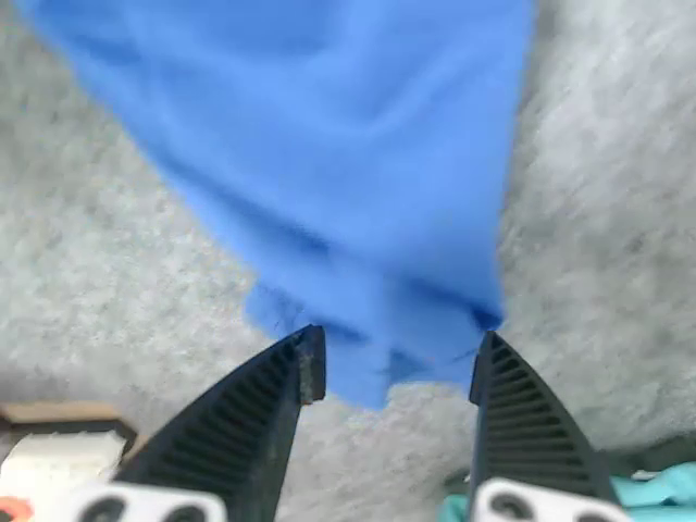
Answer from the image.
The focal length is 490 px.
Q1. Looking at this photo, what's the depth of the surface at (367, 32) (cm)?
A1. 16.0

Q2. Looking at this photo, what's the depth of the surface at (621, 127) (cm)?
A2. 17.6

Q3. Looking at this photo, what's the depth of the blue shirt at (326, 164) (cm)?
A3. 18.4

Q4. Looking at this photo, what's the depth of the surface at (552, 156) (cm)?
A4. 18.1

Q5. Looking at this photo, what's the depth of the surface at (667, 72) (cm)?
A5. 16.7

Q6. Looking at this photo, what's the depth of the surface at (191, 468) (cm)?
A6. 8.3

